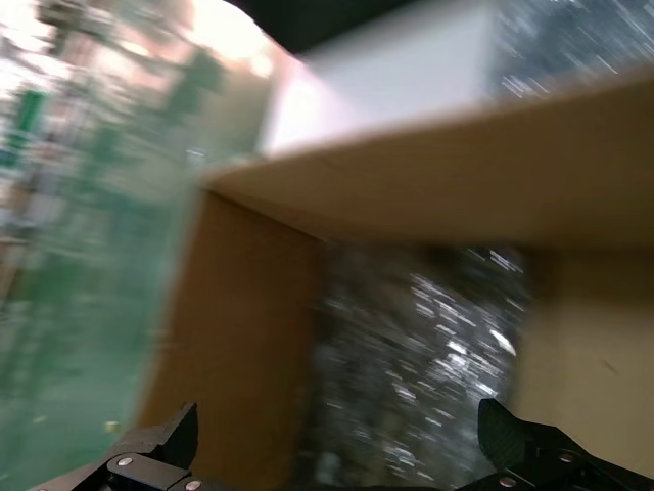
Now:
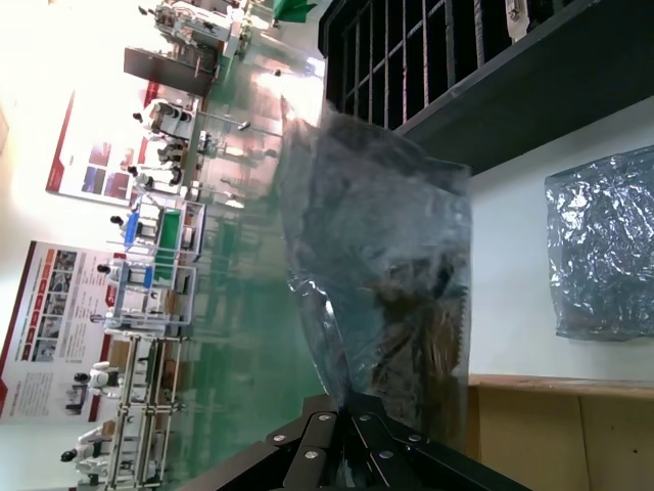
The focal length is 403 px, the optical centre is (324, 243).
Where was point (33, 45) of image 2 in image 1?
out of view
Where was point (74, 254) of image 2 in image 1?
out of view
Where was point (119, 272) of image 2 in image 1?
out of view
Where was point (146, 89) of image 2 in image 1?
out of view
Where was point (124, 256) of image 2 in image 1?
out of view
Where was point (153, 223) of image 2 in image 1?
[12, 100]
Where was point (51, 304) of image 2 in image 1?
out of view
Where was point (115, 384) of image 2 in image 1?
out of view
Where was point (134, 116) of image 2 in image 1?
out of view
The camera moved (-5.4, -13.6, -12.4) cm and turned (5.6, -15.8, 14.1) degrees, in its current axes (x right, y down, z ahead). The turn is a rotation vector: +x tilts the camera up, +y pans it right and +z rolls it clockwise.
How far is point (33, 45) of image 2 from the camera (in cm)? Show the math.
Match in image 1: out of view, so can't triangulate
Depth by eye ≈ 645.7 cm
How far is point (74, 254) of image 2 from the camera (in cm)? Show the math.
Match in image 1: out of view, so can't triangulate
Depth by eye ≈ 647.9 cm
